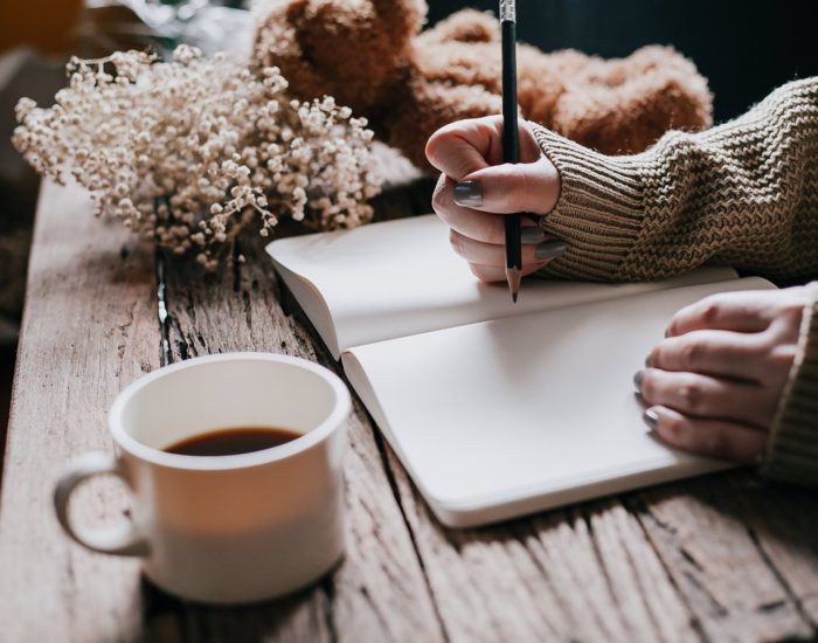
Let's figure out how wide the white ceramic mug near (224,493) is. Answer in centimetres. Return JSON. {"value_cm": 11.3}
Does the sweater cuff near (593,208) fit in 10 centimetres of space side to side? Return JSON. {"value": true}
